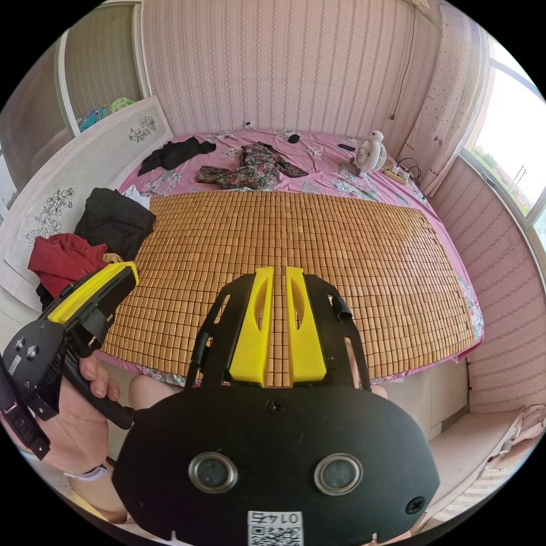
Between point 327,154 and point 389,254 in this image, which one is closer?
point 389,254

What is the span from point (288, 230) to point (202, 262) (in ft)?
1.155

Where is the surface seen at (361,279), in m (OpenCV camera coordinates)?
(0.314, 0.025, 0.580)

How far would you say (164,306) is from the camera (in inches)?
20.55

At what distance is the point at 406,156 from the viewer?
4.453 ft

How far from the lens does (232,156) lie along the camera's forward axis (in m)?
1.047

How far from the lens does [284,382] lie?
0.417m

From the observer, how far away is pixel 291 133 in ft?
4.193

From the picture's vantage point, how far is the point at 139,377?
0.410m

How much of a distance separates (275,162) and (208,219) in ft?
1.781

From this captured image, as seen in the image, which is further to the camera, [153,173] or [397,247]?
[153,173]

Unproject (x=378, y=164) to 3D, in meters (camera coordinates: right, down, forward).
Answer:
(0.644, -0.660, 0.841)

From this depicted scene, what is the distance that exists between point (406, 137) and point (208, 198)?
2.161 m

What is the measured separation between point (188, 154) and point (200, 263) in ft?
3.418

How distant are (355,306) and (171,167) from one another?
1.389m

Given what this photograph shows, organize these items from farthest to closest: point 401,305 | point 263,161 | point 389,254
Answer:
point 263,161 → point 389,254 → point 401,305

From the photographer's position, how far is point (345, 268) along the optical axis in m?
0.604

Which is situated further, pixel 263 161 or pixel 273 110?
pixel 273 110

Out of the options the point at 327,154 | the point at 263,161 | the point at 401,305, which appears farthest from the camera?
the point at 327,154

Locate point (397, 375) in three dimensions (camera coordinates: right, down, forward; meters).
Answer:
(0.391, 0.327, 0.421)

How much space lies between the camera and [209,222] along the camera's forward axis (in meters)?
0.711

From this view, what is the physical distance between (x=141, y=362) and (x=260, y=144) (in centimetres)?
142.4

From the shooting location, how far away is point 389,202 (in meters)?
0.832
